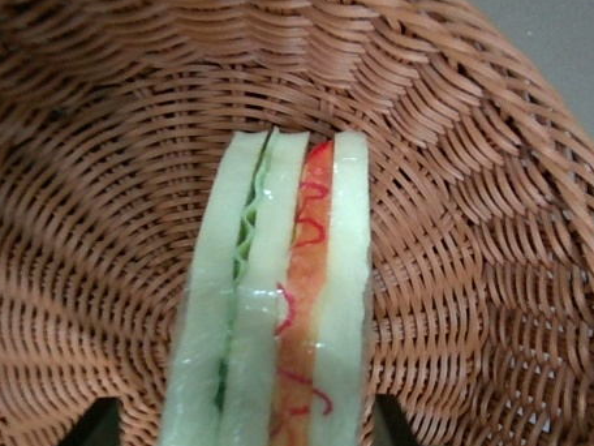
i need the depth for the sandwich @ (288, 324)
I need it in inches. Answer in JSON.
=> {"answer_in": 5.4}
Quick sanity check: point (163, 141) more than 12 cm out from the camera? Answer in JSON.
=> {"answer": true}
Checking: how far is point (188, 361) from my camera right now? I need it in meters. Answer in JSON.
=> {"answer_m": 0.134}
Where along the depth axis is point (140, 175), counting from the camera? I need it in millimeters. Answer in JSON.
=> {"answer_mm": 197}
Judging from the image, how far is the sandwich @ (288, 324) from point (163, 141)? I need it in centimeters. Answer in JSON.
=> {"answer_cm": 9.5}
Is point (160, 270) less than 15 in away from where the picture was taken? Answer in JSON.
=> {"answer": true}
